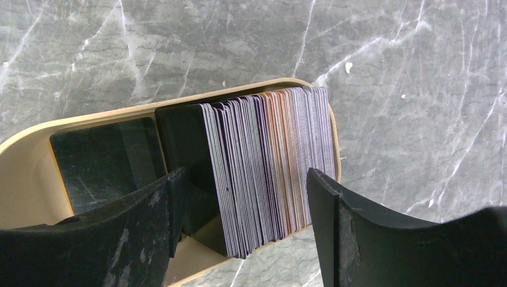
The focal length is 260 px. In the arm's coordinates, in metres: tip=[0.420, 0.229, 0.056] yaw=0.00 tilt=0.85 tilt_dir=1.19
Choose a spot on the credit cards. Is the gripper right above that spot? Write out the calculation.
Credit cards: pixel (269, 161)
Going straight down, the gripper lands at: (248, 174)
Error right in the picture ≈ 0.009 m
Error up in the picture ≈ 0.009 m
Picture right, in the arm's axes = (cos(yaw), sin(yaw)) = (cos(0.00), sin(0.00)) = (1.000, 0.000)
Picture up, in the arm's axes = (-sin(yaw), cos(yaw)) = (0.000, 1.000)
Move = error right × picture right + error up × picture up = 0.009 × (1.000, 0.000) + 0.009 × (0.000, 1.000) = (0.009, 0.009) m
New position = tip + move = (0.420, 0.229) + (0.009, 0.009) = (0.429, 0.238) m
Distance to move = √(0.009² + 0.009²) = 0.013 m
Lined up (within 0.02 m)? 0.013 < 0.02, so yes
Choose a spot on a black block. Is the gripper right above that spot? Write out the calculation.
Black block: pixel (104, 158)
Going straight down, the gripper lands at: (248, 174)
Error right in the picture ≈ -0.077 m
Error up in the picture ≈ 0.010 m
Picture right, in the arm's axes = (cos(yaw), sin(yaw)) = (cos(0.00), sin(0.00)) = (1.000, 0.000)
Picture up, in the arm's axes = (-sin(yaw), cos(yaw)) = (0.000, 1.000)
Move = error right × picture right + error up × picture up = -0.077 × (1.000, 0.000) + 0.010 × (0.000, 1.000) = (-0.077, 0.010) m
New position = tip + move = (0.420, 0.229) + (-0.077, 0.010) = (0.343, 0.239) m
Distance to move = √((-0.077)² + 0.010²) = 0.078 m
Lined up (within 0.02 m)? 0.078 ≥ 0.02, so no
